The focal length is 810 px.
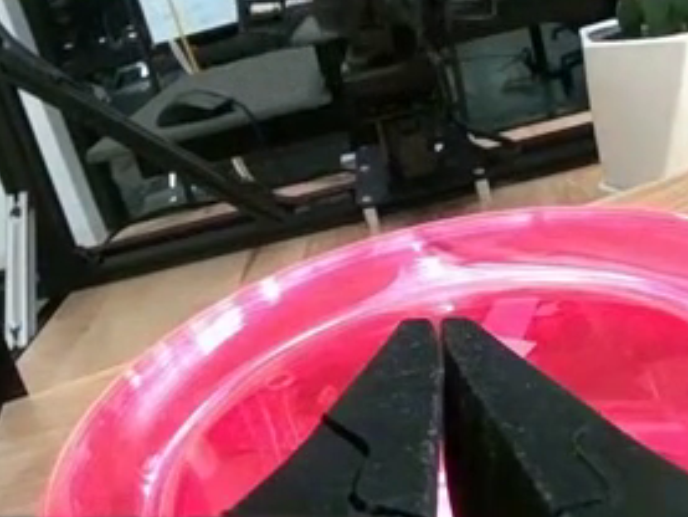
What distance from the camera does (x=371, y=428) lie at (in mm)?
73

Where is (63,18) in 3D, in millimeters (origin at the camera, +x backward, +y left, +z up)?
(-3840, 1340, 1148)

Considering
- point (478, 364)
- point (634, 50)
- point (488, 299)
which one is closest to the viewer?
point (478, 364)

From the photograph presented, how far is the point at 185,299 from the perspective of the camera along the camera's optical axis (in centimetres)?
71.7

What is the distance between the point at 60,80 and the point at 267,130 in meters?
0.396

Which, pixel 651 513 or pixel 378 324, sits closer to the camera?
pixel 651 513

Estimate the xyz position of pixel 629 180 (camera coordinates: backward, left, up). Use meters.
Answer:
(-0.602, -0.215, 0.059)

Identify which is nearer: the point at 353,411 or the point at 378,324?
the point at 353,411

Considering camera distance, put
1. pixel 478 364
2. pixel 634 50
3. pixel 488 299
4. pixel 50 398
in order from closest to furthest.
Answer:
pixel 478 364
pixel 488 299
pixel 50 398
pixel 634 50

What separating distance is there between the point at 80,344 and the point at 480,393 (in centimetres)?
65.0

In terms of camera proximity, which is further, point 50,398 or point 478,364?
point 50,398

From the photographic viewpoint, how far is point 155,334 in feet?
2.169

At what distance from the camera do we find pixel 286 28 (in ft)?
1.936

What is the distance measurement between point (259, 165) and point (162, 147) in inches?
15.16

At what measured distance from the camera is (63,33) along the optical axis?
386.4 centimetres

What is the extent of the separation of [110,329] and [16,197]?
18.0 cm

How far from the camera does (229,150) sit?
115.0 centimetres

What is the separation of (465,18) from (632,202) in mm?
345

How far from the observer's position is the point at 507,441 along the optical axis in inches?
2.80

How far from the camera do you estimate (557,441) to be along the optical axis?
0.231 ft

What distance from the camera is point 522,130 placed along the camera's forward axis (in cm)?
87.7

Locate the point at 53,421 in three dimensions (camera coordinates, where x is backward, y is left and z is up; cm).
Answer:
(-23.3, 8.2, -4.6)
